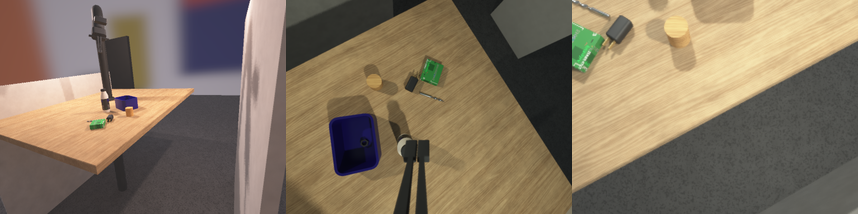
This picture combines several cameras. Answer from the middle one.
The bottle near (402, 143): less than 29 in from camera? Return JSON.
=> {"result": true}
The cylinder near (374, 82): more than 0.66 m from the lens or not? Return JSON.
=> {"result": false}
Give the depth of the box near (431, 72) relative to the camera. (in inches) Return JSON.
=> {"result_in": 18.1}
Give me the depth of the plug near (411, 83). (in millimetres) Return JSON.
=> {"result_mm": 441}
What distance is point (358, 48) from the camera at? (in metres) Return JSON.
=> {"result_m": 0.435}
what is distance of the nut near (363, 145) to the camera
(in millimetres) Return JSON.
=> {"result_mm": 413}
